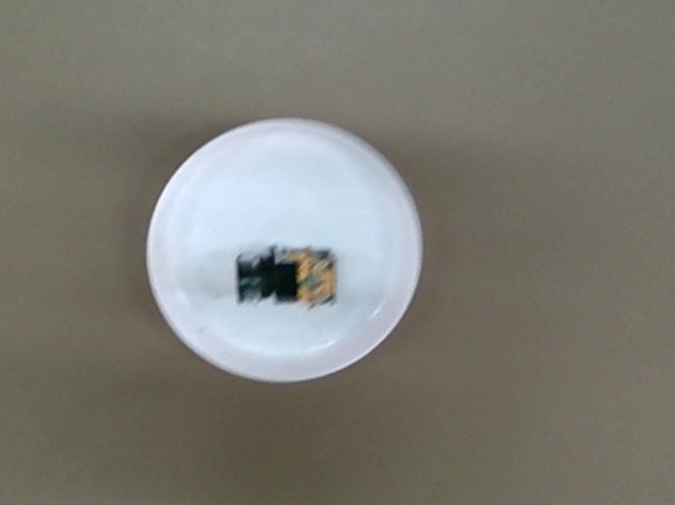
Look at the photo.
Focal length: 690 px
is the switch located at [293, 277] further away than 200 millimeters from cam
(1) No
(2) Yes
2
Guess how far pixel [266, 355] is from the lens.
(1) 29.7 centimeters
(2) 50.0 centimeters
2
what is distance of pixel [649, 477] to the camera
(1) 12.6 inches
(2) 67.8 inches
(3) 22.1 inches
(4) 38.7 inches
3
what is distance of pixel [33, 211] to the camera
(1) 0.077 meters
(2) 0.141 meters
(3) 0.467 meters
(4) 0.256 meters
3
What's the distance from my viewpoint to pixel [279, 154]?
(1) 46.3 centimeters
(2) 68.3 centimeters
1
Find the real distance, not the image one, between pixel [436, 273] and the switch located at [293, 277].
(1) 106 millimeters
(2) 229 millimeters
1
